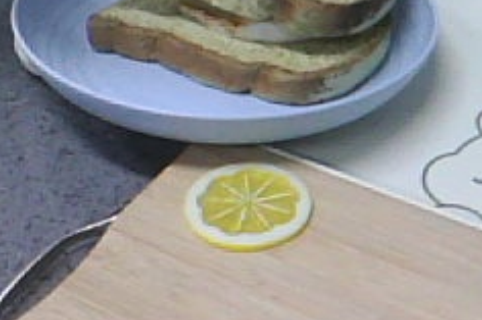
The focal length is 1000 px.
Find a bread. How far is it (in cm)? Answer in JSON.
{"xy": [148, 27], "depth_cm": 53.1}
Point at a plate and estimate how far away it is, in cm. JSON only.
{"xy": [47, 19], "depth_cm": 55.7}
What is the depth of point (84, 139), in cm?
53.2
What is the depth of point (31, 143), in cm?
53.1
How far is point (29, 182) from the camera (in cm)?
51.0
